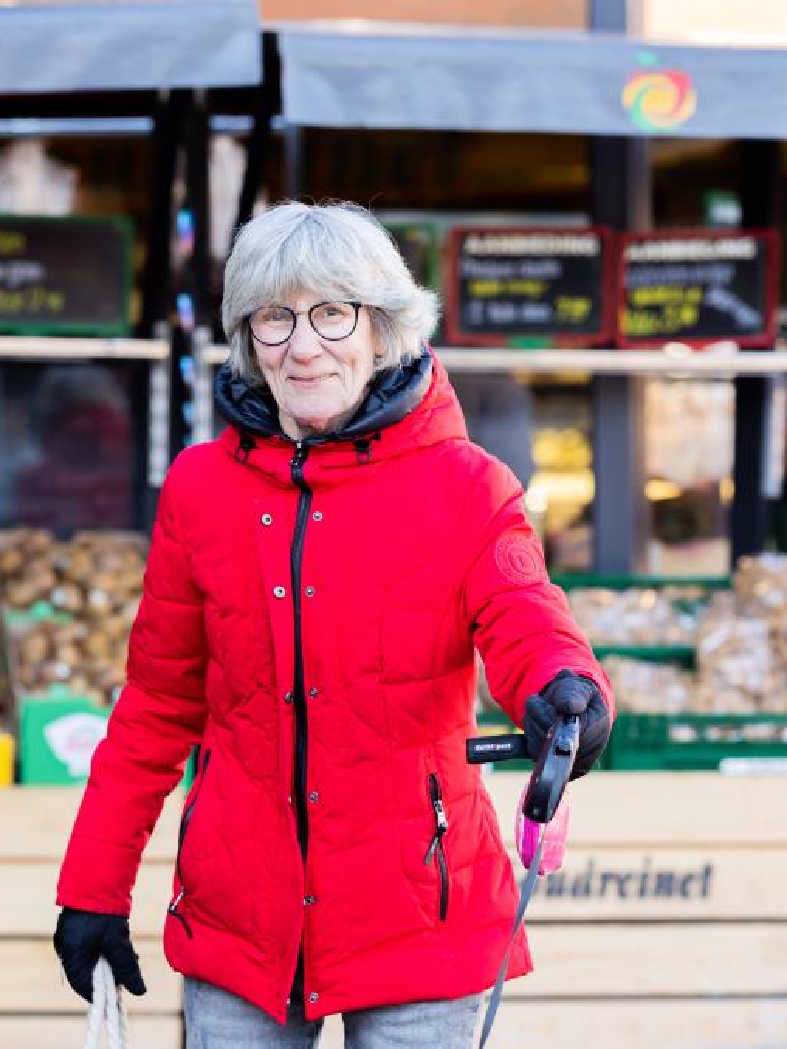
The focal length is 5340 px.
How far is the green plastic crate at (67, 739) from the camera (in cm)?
1574.2
